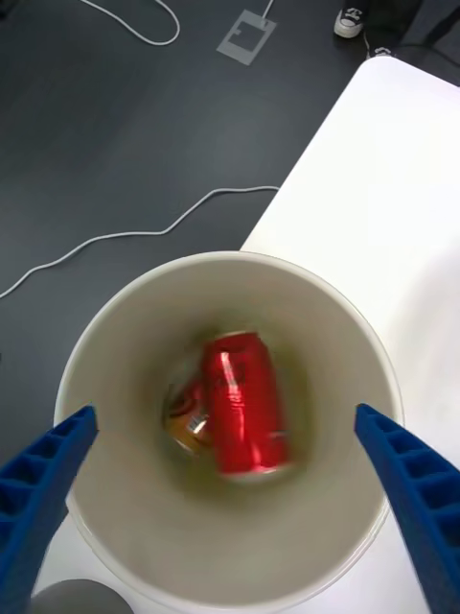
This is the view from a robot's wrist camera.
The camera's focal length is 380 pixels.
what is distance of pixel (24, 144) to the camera 1477 mm
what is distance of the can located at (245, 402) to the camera 343 mm
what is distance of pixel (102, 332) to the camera 248 mm
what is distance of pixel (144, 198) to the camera 1386 mm
